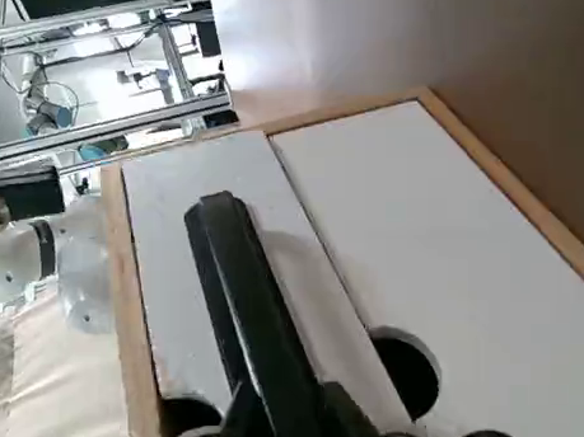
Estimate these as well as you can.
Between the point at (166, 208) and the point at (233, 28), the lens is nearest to the point at (166, 208).
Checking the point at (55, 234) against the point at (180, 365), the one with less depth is the point at (180, 365).
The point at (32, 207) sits 12.2 in from the camera.
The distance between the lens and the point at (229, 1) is 38.2 in.
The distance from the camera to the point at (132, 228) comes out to 9.8 in.
